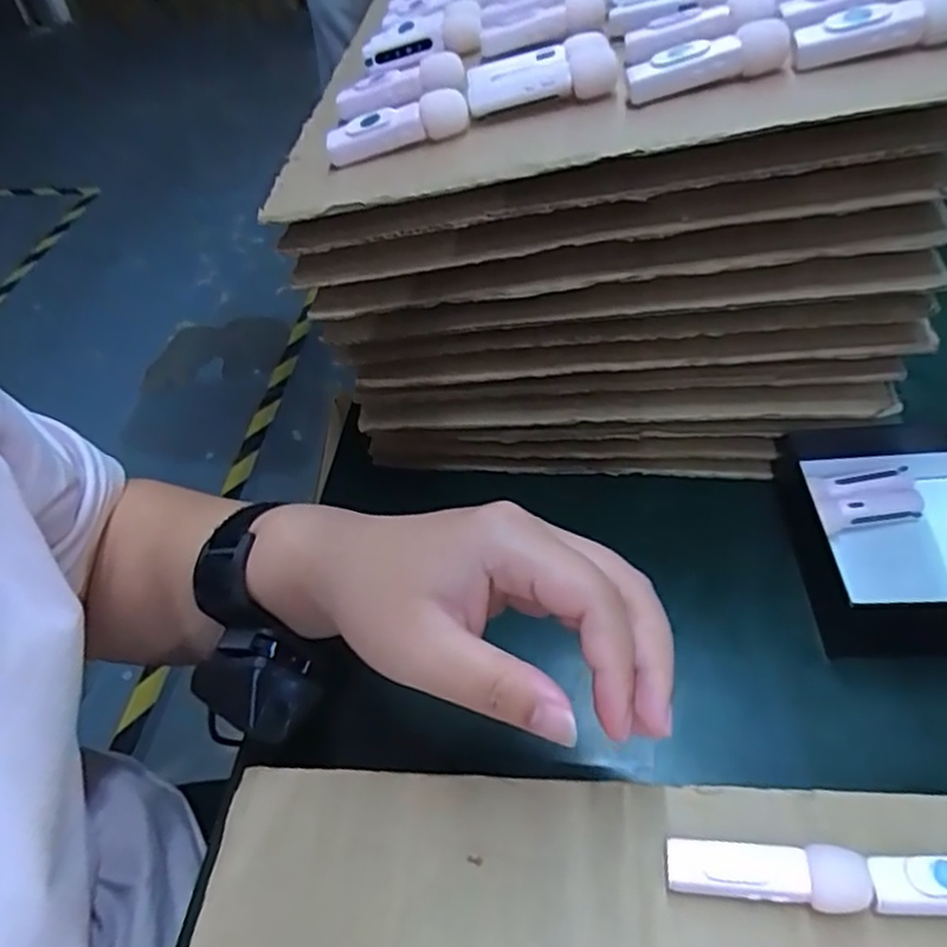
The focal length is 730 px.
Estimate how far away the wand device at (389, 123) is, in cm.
33.0
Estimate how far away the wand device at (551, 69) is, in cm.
32.9
